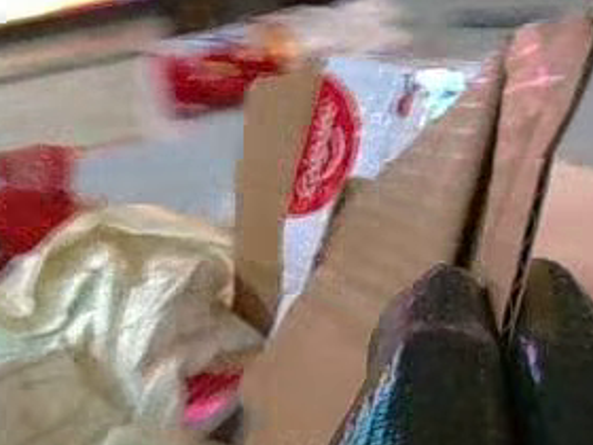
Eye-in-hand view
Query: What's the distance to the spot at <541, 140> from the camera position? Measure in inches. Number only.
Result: 3.7
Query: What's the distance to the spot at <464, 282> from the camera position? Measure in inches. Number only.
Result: 3.5
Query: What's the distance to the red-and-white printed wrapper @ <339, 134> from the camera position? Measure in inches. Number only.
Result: 6.9
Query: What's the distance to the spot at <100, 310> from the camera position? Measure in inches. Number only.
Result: 8.8
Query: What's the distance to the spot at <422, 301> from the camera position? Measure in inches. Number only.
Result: 3.2
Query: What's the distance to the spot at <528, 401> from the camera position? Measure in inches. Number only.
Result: 2.7
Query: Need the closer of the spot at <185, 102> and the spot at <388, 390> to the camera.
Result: spot at <388, 390>
